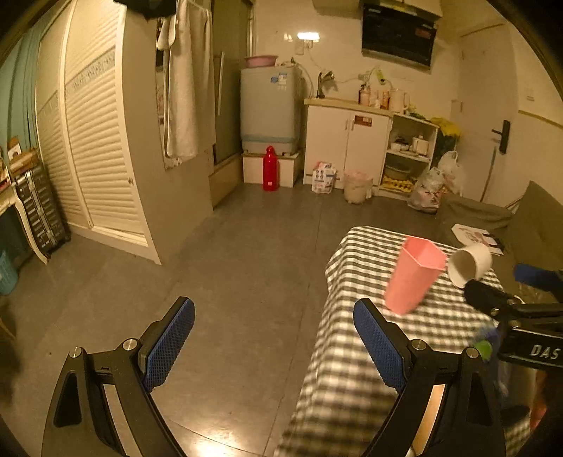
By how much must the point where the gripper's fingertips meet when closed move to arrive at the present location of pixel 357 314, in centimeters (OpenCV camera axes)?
(4.7, 0.6, -2.3)

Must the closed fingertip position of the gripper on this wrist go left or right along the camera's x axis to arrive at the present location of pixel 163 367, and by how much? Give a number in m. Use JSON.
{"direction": "left", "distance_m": 0.045}

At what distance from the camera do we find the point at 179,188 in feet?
3.60

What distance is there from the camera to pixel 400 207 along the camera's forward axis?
5.442ft

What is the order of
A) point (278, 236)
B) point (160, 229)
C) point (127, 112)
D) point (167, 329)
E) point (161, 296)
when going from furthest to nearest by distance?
point (278, 236), point (160, 229), point (161, 296), point (127, 112), point (167, 329)

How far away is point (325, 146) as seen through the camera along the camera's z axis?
1.70 meters

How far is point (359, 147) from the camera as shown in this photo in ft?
5.30

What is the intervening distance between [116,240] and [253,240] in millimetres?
878

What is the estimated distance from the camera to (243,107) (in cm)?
157.0

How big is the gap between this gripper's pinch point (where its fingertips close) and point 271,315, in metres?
0.76

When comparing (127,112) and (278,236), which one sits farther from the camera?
(278,236)

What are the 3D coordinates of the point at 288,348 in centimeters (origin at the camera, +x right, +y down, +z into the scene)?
(5.7, 39.5, 71.9)

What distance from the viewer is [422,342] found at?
68 millimetres

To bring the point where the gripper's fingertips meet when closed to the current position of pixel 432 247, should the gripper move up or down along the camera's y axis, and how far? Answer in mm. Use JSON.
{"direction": "up", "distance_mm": 26}

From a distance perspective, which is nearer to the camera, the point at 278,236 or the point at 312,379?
the point at 312,379

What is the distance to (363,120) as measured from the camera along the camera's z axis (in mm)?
1473

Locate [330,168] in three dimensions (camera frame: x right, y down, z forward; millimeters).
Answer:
(483, -606, 1708)

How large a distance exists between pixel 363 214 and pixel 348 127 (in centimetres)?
74.4

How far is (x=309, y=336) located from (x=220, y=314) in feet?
1.21

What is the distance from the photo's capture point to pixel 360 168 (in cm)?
171.5

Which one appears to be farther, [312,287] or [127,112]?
[312,287]

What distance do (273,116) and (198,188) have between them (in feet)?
2.87

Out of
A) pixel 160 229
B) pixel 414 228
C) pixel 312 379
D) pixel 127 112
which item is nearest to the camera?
pixel 312 379

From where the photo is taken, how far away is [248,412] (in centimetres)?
51.7

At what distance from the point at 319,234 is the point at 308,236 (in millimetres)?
76

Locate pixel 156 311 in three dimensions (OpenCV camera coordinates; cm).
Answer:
(-50.8, 30.8, 81.1)

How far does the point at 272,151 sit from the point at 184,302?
5.708 ft
